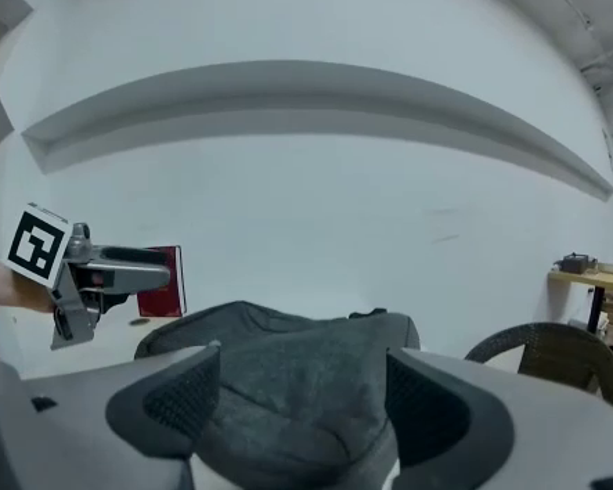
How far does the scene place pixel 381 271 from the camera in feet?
2.279

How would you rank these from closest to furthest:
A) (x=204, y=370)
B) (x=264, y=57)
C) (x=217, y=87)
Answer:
(x=204, y=370)
(x=264, y=57)
(x=217, y=87)

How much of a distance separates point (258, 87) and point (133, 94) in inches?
16.04

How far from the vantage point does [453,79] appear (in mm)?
542

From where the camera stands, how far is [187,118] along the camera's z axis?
1.873 feet

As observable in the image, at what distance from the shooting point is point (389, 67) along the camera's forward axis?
1.652 feet

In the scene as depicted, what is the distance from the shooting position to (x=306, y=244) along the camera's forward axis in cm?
65.1

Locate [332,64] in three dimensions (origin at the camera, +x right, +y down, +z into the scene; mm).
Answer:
(80, -512, 483)

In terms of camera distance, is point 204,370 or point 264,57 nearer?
point 204,370

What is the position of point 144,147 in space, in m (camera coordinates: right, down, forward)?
(-0.543, -0.332, 0.554)

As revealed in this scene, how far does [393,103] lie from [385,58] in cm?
18.8

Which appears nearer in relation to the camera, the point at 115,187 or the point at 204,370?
the point at 204,370

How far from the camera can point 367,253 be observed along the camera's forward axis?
2.241 ft

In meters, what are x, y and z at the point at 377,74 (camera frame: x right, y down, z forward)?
(0.221, -0.519, 0.518)

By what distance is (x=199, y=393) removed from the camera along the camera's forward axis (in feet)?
0.212

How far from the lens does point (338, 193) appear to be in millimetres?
657

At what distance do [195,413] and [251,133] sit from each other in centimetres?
70.2

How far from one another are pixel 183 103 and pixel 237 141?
256mm

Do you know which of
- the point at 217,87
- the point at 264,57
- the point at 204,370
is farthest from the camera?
the point at 217,87

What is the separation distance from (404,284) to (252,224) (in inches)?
22.20

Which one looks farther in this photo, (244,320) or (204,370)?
(244,320)

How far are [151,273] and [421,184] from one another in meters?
0.819

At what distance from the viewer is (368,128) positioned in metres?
0.662
